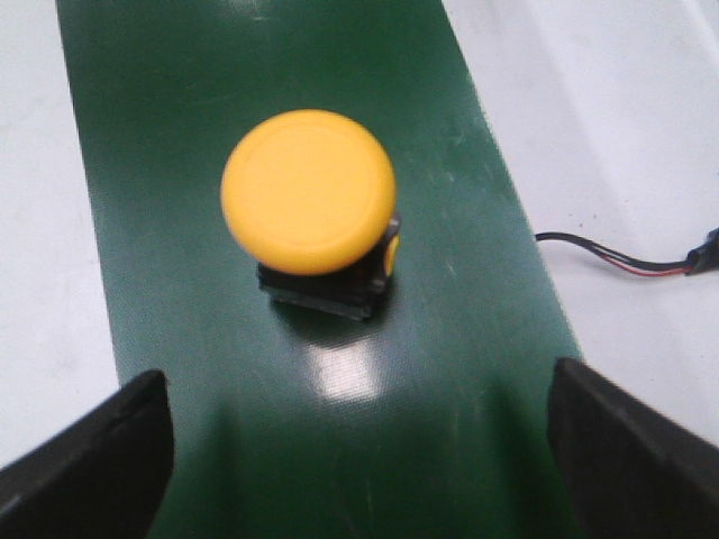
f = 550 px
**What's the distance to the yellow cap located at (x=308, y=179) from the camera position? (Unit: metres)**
0.119 m

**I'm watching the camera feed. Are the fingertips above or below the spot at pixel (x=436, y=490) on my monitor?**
Above

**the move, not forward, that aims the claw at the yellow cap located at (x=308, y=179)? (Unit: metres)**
Left by 0.013 m, then up by 0.045 m

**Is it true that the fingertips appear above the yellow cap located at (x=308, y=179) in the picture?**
No

